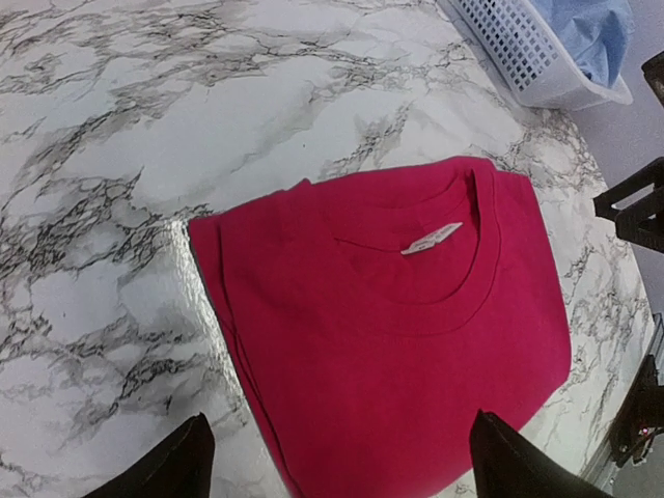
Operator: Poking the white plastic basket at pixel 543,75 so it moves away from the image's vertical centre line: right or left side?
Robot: Left.
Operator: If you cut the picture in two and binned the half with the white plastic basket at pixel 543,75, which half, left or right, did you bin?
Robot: Right.
